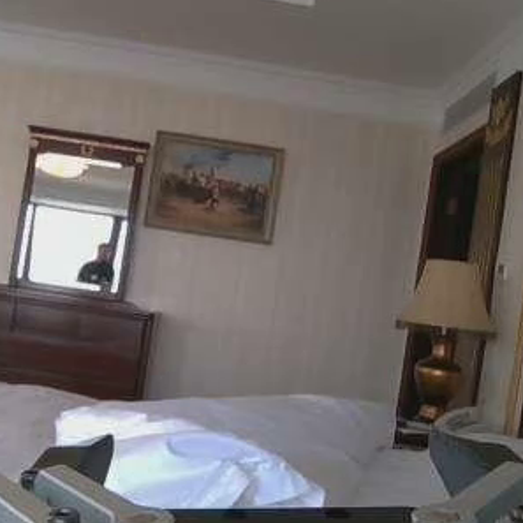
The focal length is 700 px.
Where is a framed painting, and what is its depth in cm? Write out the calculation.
Location: (215, 187)
Endpoints: (152, 178), (277, 197)
Span in pixels = √((277 − 152)² + (197 − 178)²) = 126 px
Physical span ≈ 76.4 cm
Distance from the camera = focal length × physical span / span in pixels = 700 × 76.4 / 126 = 424.4 cm
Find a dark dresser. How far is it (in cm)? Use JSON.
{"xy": [85, 346], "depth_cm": 370.8}
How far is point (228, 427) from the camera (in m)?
1.261
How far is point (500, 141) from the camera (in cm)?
319.6
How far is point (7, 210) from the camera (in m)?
4.140
